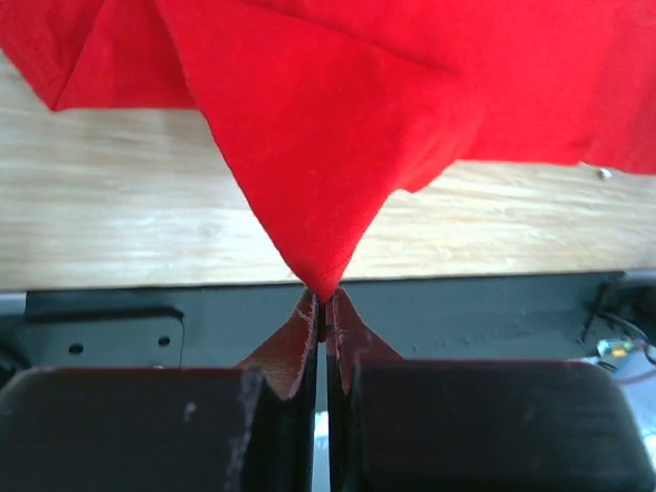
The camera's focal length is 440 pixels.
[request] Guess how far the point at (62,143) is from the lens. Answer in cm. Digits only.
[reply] 18.2
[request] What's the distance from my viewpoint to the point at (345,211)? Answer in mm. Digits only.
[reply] 154
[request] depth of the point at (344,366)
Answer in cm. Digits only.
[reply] 8.0
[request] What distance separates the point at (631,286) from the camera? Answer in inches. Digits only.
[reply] 18.0
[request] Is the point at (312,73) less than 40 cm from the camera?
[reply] yes
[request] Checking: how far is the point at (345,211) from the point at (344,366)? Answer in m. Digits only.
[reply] 0.082
